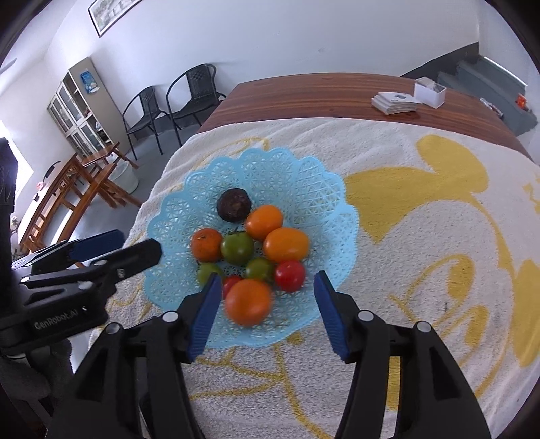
**Question:** will need to grip the dark avocado, how wide is it
Round it.
**Answer:** 4 centimetres

**Question:** Which of the two, the blurred orange or the dark avocado, is further from the camera?
**Answer:** The dark avocado

**Question:** depth from camera for the towel
Round it.
**Answer:** 17 centimetres

**Question:** depth of the blue lattice basket
Round it.
**Answer:** 22 centimetres

